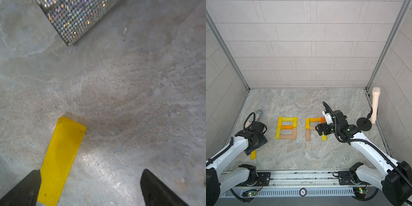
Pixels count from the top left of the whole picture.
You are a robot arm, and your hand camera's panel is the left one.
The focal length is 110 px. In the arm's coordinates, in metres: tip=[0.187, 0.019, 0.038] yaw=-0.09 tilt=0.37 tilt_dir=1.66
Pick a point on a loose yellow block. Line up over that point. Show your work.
Loose yellow block: pixel (62, 156)
Going straight down, the gripper lands at: (92, 154)
Offset right in the image ≈ -0.029 m
Offset up in the image ≈ 0.003 m
Image right, in the arm's axes = (cos(yaw), sin(yaw)) = (cos(-0.09), sin(-0.09)) = (0.996, -0.090)
Image up, in the arm's axes = (-sin(yaw), cos(yaw)) = (0.090, 0.996)
Move = offset right · image right + offset up · image up = -0.029 · (0.996, -0.090) + 0.003 · (0.090, 0.996) = (-0.029, 0.006) m
New position = tip + move = (0.187, 0.019) + (-0.029, 0.006) = (0.158, 0.025) m
Distance to move = √((-0.029)² + 0.006²) = 0.030 m
Already lined up (within 0.02 m)? 0.030 ≥ 0.02, so no
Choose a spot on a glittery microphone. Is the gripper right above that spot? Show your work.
Glittery microphone: pixel (72, 17)
Going straight down, the gripper lands at: (92, 154)
Offset right in the image ≈ -0.012 m
Offset up in the image ≈ 0.112 m
Image right, in the arm's axes = (cos(yaw), sin(yaw)) = (cos(-0.09), sin(-0.09)) = (0.996, -0.090)
Image up, in the arm's axes = (-sin(yaw), cos(yaw)) = (0.090, 0.996)
Move = offset right · image right + offset up · image up = -0.012 · (0.996, -0.090) + 0.112 · (0.090, 0.996) = (-0.002, 0.113) m
New position = tip + move = (0.187, 0.019) + (-0.002, 0.113) = (0.185, 0.132) m
Distance to move = √((-0.002)² + 0.113²) = 0.113 m
Lined up (within 0.02 m)? 0.113 ≥ 0.02, so no
